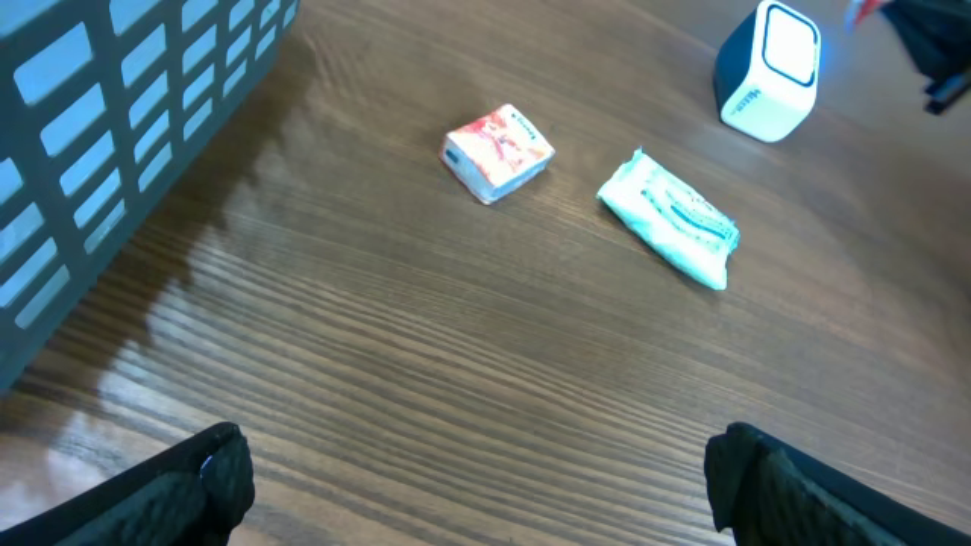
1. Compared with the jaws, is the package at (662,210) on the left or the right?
Right.
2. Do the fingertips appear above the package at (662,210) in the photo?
No.
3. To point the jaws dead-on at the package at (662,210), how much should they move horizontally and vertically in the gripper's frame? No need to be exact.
Move the gripper 14 cm right and 5 cm down.
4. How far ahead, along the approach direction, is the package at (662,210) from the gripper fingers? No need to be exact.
30 cm more.
